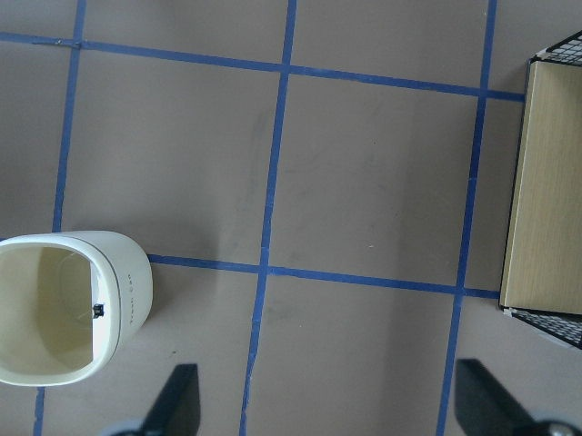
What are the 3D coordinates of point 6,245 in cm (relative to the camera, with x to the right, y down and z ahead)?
(-24.3, 2.6, 35.1)

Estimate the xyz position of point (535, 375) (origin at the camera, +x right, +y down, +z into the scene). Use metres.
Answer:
(0.290, 0.196, 0.509)

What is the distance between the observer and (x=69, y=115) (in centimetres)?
48.1

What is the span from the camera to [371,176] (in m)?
0.494

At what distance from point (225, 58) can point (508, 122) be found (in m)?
0.340

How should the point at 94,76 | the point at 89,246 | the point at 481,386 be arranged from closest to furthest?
the point at 481,386 < the point at 89,246 < the point at 94,76

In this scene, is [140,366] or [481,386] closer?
[481,386]

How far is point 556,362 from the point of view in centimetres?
50.9

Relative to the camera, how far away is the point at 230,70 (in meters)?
0.485

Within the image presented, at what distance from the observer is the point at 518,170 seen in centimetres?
48.9

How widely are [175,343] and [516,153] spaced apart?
1.519ft

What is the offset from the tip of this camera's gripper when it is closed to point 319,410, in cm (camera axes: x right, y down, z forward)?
(1.7, 17.4, 34.5)

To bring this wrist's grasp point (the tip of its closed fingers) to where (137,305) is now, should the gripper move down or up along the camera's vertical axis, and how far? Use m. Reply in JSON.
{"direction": "down", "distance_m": 0.031}

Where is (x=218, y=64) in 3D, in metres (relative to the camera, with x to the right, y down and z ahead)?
(-0.090, -0.174, 0.484)

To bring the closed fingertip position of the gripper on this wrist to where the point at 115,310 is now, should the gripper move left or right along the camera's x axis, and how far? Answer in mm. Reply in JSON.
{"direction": "left", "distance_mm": 169}

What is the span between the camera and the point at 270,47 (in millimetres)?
485

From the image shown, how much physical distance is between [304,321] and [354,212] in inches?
5.61

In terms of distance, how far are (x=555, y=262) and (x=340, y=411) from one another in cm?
30.8

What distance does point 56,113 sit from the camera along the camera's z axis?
1.576 feet

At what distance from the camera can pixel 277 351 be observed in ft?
1.641

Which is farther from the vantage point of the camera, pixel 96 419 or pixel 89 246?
pixel 96 419

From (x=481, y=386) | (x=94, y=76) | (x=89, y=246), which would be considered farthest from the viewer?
(x=94, y=76)

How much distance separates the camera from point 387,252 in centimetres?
49.8

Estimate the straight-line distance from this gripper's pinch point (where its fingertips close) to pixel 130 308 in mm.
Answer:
293

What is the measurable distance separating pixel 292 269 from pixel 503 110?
312 mm

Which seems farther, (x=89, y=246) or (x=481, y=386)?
(x=89, y=246)

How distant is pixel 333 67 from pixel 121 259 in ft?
1.025
